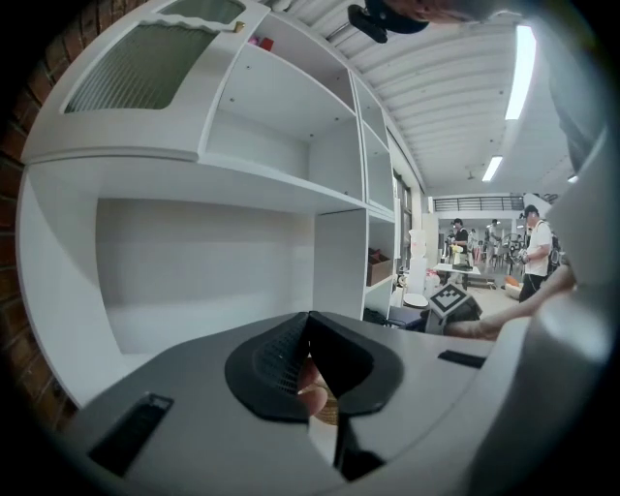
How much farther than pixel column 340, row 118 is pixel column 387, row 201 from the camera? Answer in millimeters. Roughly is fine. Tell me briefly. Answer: Roughly 206 millimeters.
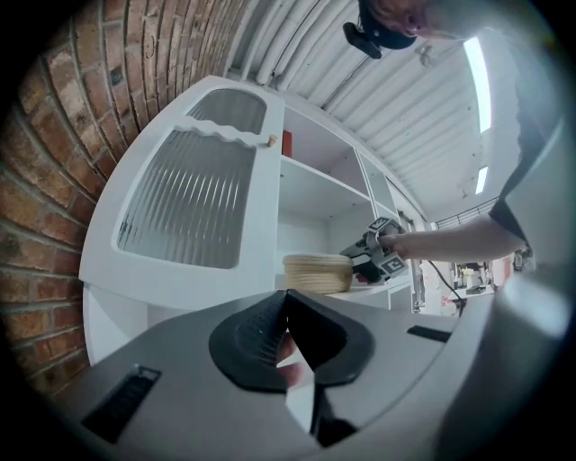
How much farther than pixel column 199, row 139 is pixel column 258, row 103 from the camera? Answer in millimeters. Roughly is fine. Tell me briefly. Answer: Roughly 124 millimeters.
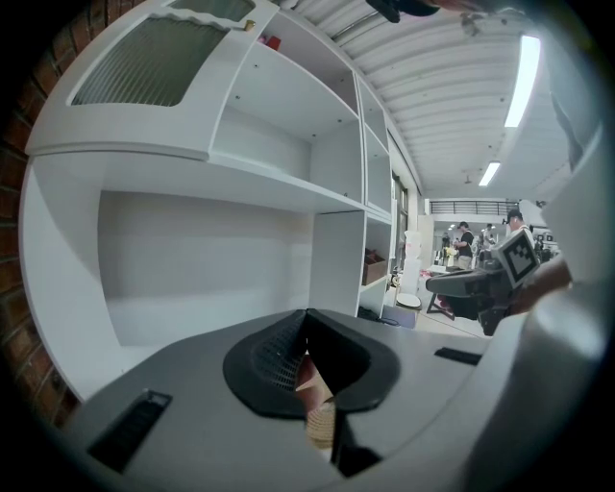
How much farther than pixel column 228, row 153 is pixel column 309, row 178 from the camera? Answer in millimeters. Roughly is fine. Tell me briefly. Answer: Roughly 215 millimeters.
